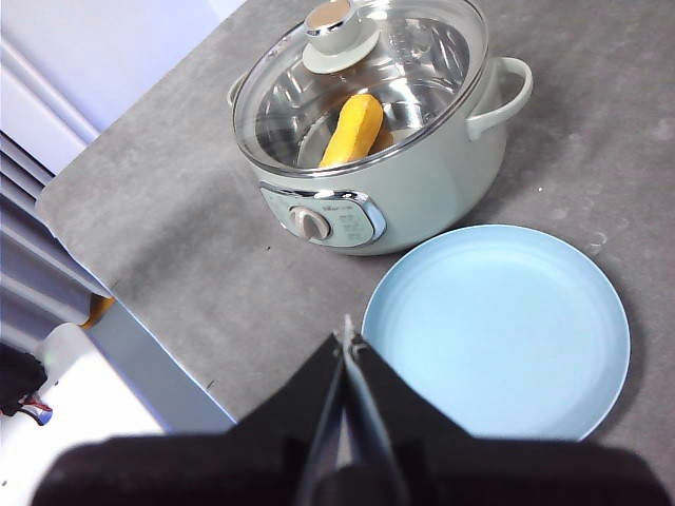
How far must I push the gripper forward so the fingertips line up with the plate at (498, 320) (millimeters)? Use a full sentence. Along the gripper's pointing direction, the plate at (498, 320) lies ahead of the fingertips by 226mm.
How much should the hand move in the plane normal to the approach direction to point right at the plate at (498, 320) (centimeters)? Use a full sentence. The in-plane displacement from the gripper axis to the plate at (498, 320) amounts to 12.5cm to the right and 12.1cm down.
